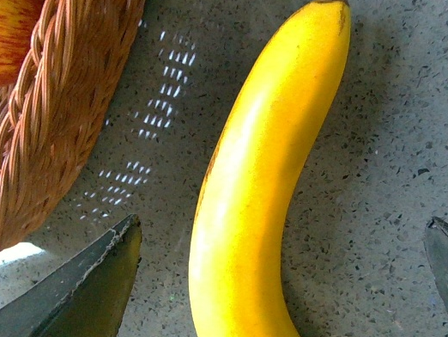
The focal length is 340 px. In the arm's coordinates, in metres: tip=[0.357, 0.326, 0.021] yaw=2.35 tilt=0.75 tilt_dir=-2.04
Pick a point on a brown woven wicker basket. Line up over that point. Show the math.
Brown woven wicker basket: pixel (40, 123)
Spot straight below the gripper: (309, 221)
Error right in the image ≈ -0.091 m
Error up in the image ≈ 0.035 m
Image right, in the arm's axes = (cos(yaw), sin(yaw)) = (cos(2.35), sin(2.35)) = (-0.703, 0.711)
Image up, in the arm's axes = (-sin(yaw), cos(yaw)) = (-0.711, -0.703)
Move = error right · image right + error up · image up = -0.091 · (-0.703, 0.711) + 0.035 · (-0.711, -0.703) = (0.039, -0.089) m
Target = tip + move = (0.357, 0.326) + (0.039, -0.089) = (0.396, 0.237) m
Distance to move = √(0.039² + (-0.089)²) = 0.097 m
Lined up to begin with (within 0.02 m)? 0.097 ≥ 0.02, so no
